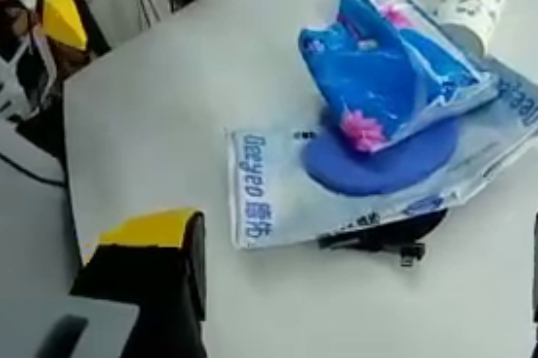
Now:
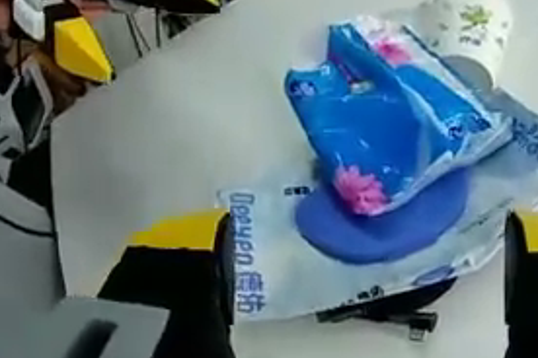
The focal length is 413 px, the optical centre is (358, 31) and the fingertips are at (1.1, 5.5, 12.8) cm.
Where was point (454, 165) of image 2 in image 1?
[446, 113]
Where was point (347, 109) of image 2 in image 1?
[354, 63]
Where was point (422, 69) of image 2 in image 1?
[421, 33]
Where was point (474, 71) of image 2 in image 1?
[467, 37]
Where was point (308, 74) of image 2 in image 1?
[320, 33]
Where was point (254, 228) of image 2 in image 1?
[264, 166]
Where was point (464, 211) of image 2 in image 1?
[454, 153]
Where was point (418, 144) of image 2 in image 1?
[415, 93]
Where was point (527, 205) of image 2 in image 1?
[507, 150]
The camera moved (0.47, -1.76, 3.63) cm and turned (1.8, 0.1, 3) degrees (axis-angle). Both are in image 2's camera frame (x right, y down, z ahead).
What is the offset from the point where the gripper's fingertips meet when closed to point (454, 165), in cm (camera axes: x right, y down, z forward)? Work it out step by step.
Same point in image 1: (446, 113)
Lens distortion: too large to triangulate
Estimated depth ≈ 21.4 cm
Right of the camera ≈ 5.3 cm
Down from the camera ≈ 7.4 cm
Offset = (right, down, depth) − fingertips = (5.3, 7.4, 21.4) − (1.1, 5.5, 12.8) = (4.2, 1.9, 8.6) cm
Is that point where the fingertips would close? no
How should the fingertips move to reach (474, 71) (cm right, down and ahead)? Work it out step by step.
Same point in image 1: (467, 37)
Lens distortion: small
Without the rotation = (467, 37) rotated by (-1.8, -0.1, -3) degrees = (467, 44)
Parallax in y = 44 − 71 = -27 px
Pixels from centre = 44 − 31 = 13 px
Depth = (focal length × move down − pixels from centre × move ahead) ÷ parallax = (413 × (-1.76) − 13 × 3.63) ÷ (-27) = (-726.88 − 47.19) ÷ (-27) = -774.07 ÷ (-27) = 28.7 cm
Right of the camera ≈ 8.3 cm
Down from the camera ≈ 2.8 cm
Offset = (right, down, depth) − fingertips = (8.3, 2.8, 28.7) − (1.1, 5.5, 12.8) = (7.2, -2.7, 15.9) cm
Is that point where the fingertips would close? no
